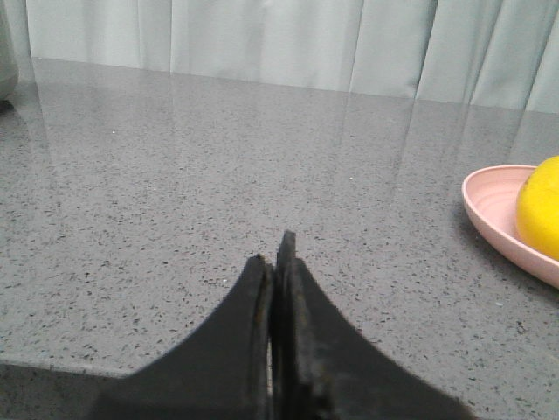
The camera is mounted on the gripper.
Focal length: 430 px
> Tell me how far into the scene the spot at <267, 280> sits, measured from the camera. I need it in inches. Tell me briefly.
The camera sees the spot at <267, 280> at a depth of 4.3 in.
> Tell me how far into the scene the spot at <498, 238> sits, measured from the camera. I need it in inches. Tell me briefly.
The camera sees the spot at <498, 238> at a depth of 10.8 in.
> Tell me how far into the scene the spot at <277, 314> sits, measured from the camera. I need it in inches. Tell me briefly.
The camera sees the spot at <277, 314> at a depth of 4.3 in.
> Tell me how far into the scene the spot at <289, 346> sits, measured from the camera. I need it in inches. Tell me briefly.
The camera sees the spot at <289, 346> at a depth of 3.5 in.
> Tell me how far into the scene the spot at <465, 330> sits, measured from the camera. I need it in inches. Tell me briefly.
The camera sees the spot at <465, 330> at a depth of 8.9 in.
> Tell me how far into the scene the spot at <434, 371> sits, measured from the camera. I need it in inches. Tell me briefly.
The camera sees the spot at <434, 371> at a depth of 7.9 in.
